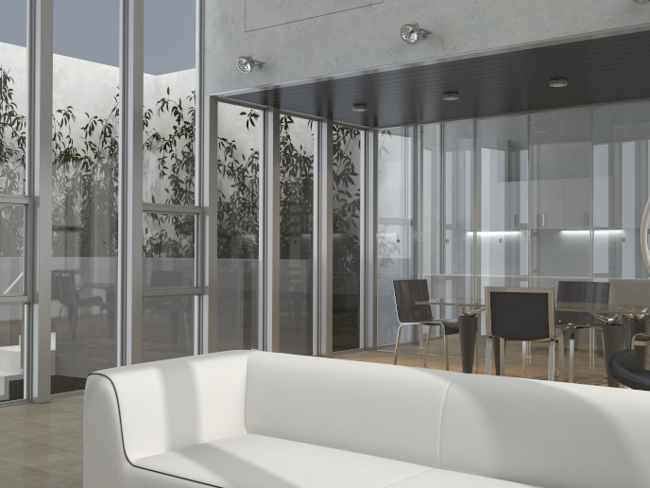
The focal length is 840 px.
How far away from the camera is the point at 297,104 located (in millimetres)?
8542

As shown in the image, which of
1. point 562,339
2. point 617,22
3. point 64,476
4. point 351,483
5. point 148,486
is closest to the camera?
point 351,483

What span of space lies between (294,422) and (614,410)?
1388 millimetres

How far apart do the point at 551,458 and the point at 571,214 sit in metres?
6.09

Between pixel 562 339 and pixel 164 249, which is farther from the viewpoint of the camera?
pixel 164 249

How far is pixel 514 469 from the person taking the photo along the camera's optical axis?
300 centimetres

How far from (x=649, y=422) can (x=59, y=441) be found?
3.77 metres

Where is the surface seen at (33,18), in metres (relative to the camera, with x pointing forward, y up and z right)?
(6.62, 1.78, -2.30)

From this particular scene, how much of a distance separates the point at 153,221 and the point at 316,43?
2.16m

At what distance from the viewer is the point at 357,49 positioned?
22.8 ft

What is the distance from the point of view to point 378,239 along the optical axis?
10.2 m

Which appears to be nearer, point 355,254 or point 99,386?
point 99,386

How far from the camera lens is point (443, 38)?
6.43 metres

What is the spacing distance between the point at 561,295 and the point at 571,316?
0.22 metres

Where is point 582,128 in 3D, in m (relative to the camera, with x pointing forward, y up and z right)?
(8.59, 1.19, 2.64)

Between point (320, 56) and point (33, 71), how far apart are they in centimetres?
235

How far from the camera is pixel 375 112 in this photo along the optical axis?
29.5 feet

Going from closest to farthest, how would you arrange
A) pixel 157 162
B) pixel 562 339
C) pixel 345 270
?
pixel 562 339, pixel 157 162, pixel 345 270

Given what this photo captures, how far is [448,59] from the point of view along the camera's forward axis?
6.45m

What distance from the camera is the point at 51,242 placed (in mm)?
6647

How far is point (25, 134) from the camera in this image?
6.60 metres

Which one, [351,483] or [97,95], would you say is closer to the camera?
[351,483]

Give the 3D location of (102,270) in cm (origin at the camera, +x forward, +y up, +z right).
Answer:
(717, -22, -190)
